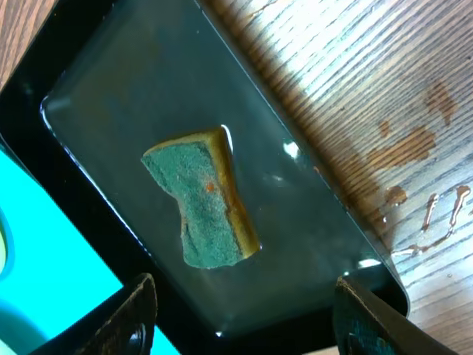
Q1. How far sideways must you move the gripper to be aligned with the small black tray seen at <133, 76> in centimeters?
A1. left by 7.9 cm

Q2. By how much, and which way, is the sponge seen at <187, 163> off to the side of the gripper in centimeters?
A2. left by 3.7 cm

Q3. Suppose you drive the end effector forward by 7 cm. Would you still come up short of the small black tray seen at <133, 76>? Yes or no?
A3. yes

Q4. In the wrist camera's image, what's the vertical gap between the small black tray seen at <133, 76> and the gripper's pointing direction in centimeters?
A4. up by 3.9 cm

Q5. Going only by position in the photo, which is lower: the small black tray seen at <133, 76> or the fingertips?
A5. the fingertips

